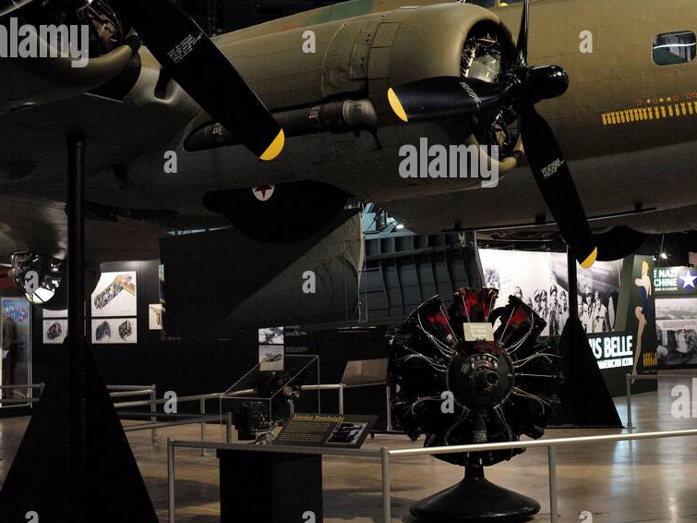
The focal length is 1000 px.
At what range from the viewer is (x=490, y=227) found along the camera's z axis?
13.0 metres

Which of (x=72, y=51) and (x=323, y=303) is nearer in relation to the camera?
(x=72, y=51)

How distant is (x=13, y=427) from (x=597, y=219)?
1264 centimetres

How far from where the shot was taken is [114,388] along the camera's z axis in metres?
18.7

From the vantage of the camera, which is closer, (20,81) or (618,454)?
(20,81)

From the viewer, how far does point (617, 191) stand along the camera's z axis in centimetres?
1115

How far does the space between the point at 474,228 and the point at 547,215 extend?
98cm

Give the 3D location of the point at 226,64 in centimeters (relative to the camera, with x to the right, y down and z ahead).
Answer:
(-99, -161, 819)

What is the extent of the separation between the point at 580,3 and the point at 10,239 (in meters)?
11.2

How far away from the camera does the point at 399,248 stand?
60.5ft

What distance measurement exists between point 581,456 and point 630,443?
4.38ft

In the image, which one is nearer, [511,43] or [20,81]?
[20,81]

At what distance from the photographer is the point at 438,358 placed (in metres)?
9.09

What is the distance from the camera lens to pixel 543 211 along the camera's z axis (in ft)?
39.7

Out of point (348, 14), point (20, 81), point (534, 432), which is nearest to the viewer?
point (20, 81)

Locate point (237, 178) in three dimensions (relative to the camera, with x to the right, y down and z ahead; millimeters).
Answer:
(-1115, -841, 10257)

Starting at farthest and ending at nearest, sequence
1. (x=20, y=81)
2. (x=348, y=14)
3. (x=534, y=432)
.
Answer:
(x=348, y=14) > (x=534, y=432) > (x=20, y=81)

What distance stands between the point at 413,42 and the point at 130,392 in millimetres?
8192

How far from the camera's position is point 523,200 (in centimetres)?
1186

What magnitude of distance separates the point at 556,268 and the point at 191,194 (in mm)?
13571

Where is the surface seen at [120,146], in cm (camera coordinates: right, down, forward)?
(-229, -117, 1032)

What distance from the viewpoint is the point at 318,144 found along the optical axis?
9607 millimetres

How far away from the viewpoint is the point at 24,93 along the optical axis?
7.84 m
